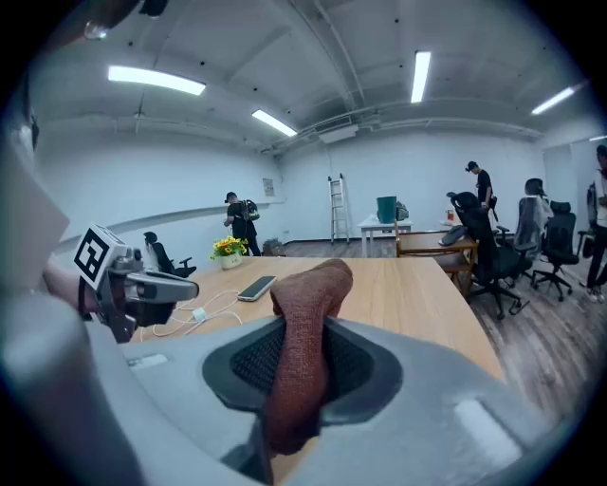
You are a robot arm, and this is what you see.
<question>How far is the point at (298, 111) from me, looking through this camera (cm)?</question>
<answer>258.9 centimeters</answer>
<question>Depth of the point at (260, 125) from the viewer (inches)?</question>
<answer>108.9 inches</answer>
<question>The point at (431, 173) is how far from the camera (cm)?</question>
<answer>250.9 centimeters</answer>
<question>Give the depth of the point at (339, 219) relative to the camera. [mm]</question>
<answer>3853 millimeters</answer>
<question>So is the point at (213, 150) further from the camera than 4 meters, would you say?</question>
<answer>no</answer>
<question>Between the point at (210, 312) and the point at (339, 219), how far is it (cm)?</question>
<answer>380.2 centimeters</answer>
